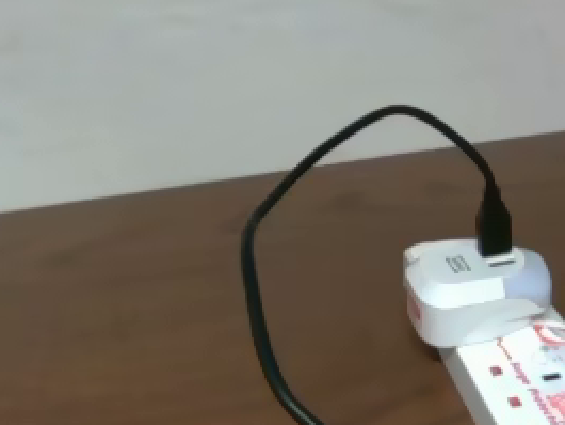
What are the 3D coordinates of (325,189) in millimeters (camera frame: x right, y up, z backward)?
(36, 19, -582)

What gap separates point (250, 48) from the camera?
0.584m

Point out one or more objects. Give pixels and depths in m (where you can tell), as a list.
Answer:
- white adapter (470, 289): 0.334 m
- strip (551, 417): 0.289 m
- cable (295, 404)

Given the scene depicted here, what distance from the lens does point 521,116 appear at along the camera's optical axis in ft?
2.083

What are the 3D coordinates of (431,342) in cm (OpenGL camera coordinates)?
(7.7, -6.7, -35.0)

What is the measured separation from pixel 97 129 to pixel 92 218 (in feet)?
0.252

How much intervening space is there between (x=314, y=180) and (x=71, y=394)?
293mm

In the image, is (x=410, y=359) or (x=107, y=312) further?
(x=107, y=312)

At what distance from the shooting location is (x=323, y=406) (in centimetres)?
34.4

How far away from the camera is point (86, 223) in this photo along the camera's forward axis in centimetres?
57.7

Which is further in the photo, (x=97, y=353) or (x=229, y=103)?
(x=229, y=103)

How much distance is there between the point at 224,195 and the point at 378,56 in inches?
6.89

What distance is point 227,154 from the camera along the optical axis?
620 mm

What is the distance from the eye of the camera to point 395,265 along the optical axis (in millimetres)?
458

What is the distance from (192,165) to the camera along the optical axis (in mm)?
621

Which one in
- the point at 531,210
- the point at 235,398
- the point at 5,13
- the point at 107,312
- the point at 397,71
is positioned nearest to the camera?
the point at 235,398

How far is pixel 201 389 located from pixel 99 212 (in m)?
0.272

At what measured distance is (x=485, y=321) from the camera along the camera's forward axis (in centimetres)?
33.8
